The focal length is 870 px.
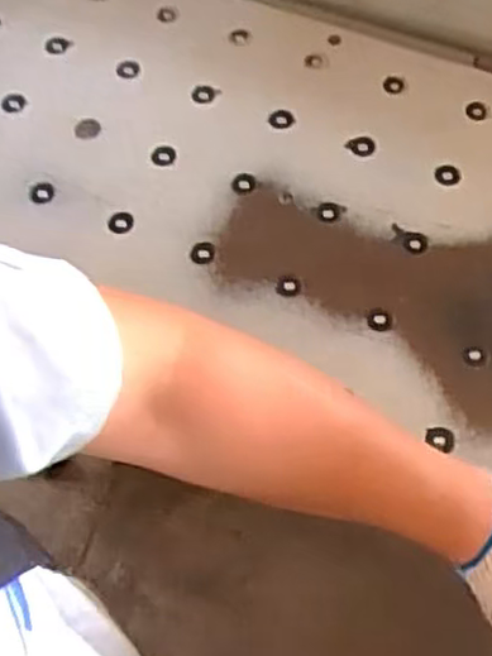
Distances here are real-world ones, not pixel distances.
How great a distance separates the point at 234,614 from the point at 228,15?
1.071m

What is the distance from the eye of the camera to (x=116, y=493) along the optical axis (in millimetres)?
1627

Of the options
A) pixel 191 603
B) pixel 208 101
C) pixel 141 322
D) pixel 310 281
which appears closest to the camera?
pixel 141 322

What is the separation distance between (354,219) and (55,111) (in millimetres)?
293

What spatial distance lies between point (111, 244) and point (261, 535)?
0.989m

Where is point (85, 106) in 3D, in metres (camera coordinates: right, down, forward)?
(-0.144, -0.199, 0.806)

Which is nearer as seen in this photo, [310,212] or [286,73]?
[310,212]

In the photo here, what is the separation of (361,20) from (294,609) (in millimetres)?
1065

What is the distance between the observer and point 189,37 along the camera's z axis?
0.840m

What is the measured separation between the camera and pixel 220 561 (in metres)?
1.586

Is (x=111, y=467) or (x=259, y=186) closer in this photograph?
(x=259, y=186)

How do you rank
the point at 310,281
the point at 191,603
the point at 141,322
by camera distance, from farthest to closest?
the point at 191,603 > the point at 310,281 > the point at 141,322

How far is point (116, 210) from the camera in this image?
747mm

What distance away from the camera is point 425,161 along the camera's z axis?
75.0cm

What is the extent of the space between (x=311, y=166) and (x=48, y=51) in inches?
11.27

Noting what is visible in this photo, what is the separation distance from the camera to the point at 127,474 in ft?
5.409

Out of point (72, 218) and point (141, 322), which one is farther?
point (72, 218)

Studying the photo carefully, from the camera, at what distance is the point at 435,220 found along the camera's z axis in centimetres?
72.0

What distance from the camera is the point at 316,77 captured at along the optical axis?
2.648 ft

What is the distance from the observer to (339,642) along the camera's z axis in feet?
4.950

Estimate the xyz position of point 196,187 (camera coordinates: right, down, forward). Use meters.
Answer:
(-0.042, -0.119, 0.755)

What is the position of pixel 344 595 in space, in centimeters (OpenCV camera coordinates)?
(17.8, 48.4, 154.0)

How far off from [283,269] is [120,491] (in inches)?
40.49
